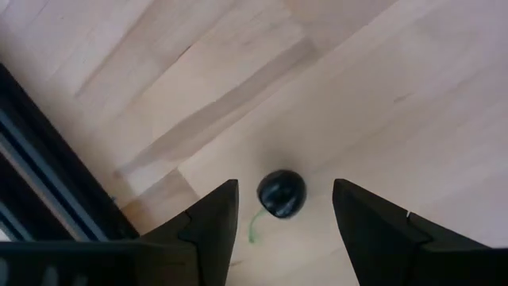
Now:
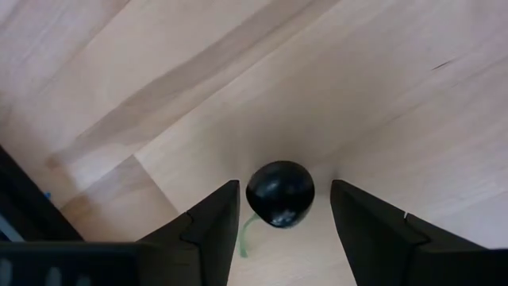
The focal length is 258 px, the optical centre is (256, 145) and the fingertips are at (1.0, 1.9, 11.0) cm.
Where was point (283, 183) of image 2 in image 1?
[283, 184]
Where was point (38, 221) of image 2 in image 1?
[107, 218]
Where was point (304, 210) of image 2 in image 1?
[299, 204]
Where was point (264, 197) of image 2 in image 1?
[269, 195]
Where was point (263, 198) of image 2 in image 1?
[269, 196]
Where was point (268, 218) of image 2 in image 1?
[273, 211]
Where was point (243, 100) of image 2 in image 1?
[259, 124]
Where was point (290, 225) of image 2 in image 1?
[290, 216]
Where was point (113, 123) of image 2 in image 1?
[162, 145]
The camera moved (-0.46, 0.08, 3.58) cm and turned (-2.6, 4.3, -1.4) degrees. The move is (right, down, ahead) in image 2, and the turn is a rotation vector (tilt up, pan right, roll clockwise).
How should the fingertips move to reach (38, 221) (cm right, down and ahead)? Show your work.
In image 1: (107, 218)
Lens distortion: small
Corrected for the turn = (107, 218) rotated by (2.6, -4.3, 1.4) degrees = (80, 205)
Shift in x = 80 - 38 = 42 px
Pixels from centre = 80 - 256 = -176 px
Depth = (focal length × move right - pixels from centre × move ahead) / shift = (258 × (-0.46) - (-176) × 3.58) / 42 = (-118.68 - (-630.08)) / 42 = 511.4 / 42 = 12.2 cm
Right of the camera ≈ -10.5 cm
Down from the camera ≈ 3.6 cm
From the fingertips = (right, down, depth) - fingertips = (-10.5, 3.6, 12.2) - (1.0, 1.9, 11.0) = (-11.5, 1.7, 1.2) cm
Between the fingers? no
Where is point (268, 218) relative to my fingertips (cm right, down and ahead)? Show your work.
In image 1: (273, 211)
Lens distortion: small
Corrected for the turn = (273, 211) rotated by (2.6, -4.3, 1.4) degrees = (252, 199)
Shift in y = 199 - 218 = -19 px
Pixels from centre = 199 - 145 = 54 px
Depth = (focal length × move down - pixels from centre × move ahead) / shift = (258 × 0.08 - 54 × 3.58) / (-19) = (20.64 - 193.32) / (-19) = -172.68 / (-19) = 9.1 cm
Right of the camera = (x - centre x) × depth / focal length = (268 - 256) × 9.1 / 258 = 0.4 cm
Down from the camera = (y - centre y) × depth / focal length = (218 - 145) × 9.1 / 258 = 2.6 cm
From the fingertips = (right, down, depth) - fingertips = (0.4, 2.6, 9.1) - (1.0, 1.9, 11.0) = (-0.6, 0.7, -1.9) cm
Between the fingers? yes
